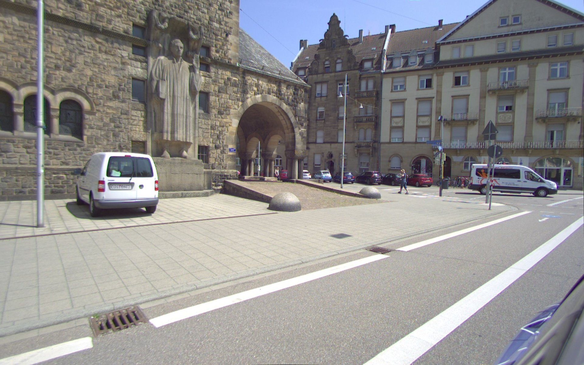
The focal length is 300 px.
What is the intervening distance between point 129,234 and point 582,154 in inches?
1837

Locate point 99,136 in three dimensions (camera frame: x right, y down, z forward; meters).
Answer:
(-7.84, -1.71, 12.59)

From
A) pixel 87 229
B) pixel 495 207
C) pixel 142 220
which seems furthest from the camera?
pixel 495 207

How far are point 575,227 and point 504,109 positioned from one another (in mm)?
35207

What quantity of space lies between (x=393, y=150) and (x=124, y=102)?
123ft

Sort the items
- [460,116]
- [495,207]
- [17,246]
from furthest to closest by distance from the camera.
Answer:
1. [460,116]
2. [495,207]
3. [17,246]

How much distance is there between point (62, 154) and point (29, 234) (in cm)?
659

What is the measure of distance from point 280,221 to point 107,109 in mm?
9254

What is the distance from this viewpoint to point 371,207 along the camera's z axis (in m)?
12.8

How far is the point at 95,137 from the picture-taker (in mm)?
12453

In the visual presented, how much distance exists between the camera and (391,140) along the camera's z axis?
43.4 m

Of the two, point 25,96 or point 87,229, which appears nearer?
point 87,229

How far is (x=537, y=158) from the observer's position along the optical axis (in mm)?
36279

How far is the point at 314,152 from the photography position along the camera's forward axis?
4843 centimetres

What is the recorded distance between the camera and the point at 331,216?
10.1m

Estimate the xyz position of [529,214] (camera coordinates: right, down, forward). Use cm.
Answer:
(965, 138, 1205)

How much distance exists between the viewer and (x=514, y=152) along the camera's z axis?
122ft

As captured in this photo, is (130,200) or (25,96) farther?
(25,96)

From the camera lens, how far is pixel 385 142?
43.7 metres

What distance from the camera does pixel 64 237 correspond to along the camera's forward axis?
249 inches

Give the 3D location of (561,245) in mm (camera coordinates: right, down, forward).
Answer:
(6093, 1435, 6719)

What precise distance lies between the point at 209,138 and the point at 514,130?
38.9 m

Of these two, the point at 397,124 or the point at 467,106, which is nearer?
the point at 467,106
